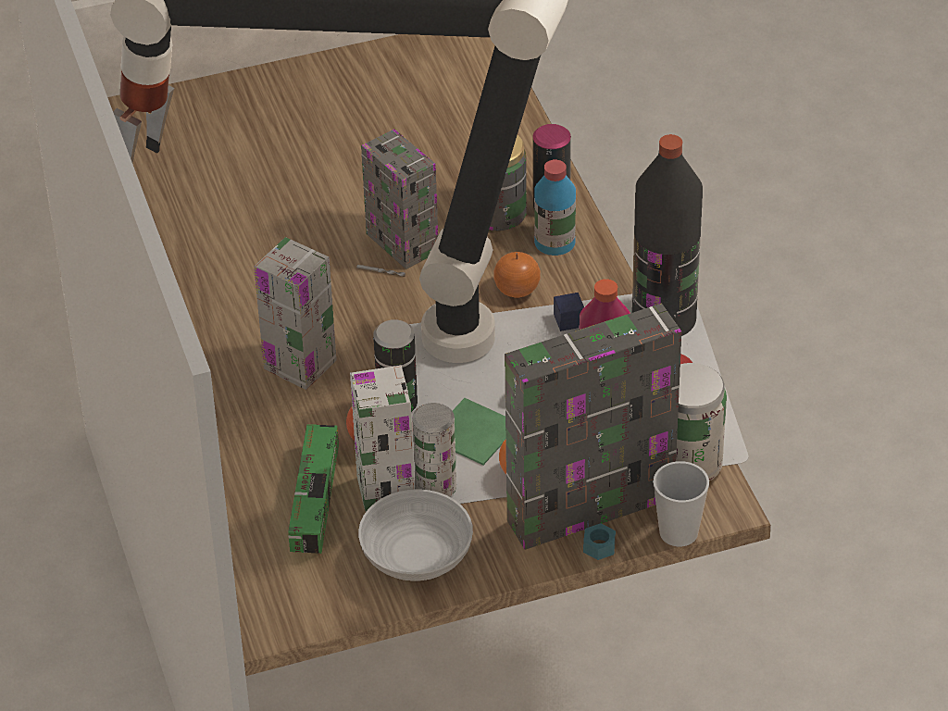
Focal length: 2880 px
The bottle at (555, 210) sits 3.95 m from the camera.
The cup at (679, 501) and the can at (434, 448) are 0.32 m apart.
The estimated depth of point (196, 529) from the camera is 3.46 m.
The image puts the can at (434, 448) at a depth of 3.61 m.
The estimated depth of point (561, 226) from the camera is 3.97 m.
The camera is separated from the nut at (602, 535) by 3.62 m.
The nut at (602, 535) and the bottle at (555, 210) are 0.54 m apart.
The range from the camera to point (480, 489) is 3.69 m.
